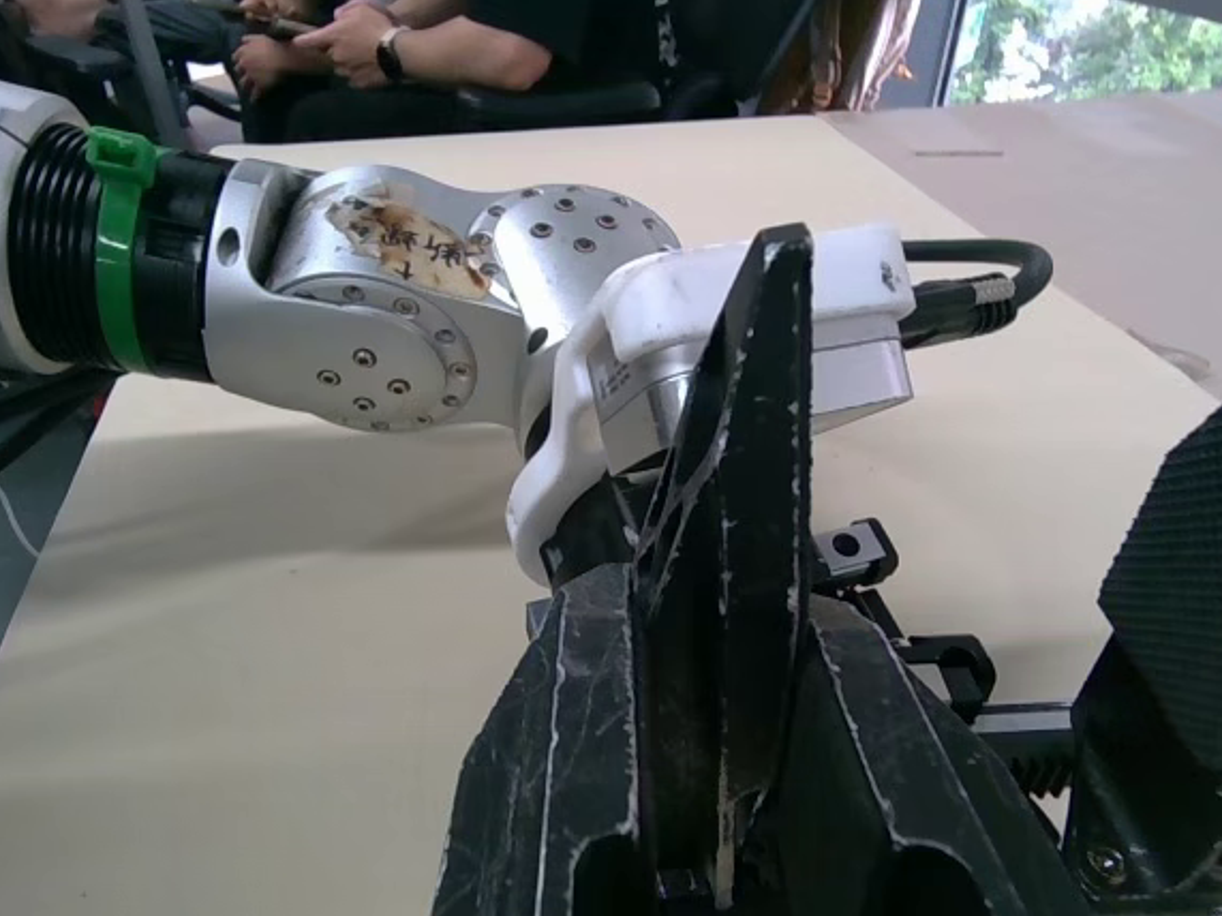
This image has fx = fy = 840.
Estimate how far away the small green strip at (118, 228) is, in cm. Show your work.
Actual size ≈ 4.9 cm
Endpoints: (109, 351), (126, 134)
Size in the image = √((126 - 109)² + (351 - 134)²) = 218 px
Distance = focal length × actual size / size in the image = 840 × 4.9 / 218 = 18.9 cm
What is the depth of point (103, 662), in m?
0.204
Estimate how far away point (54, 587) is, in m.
0.224
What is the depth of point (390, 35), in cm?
101.0
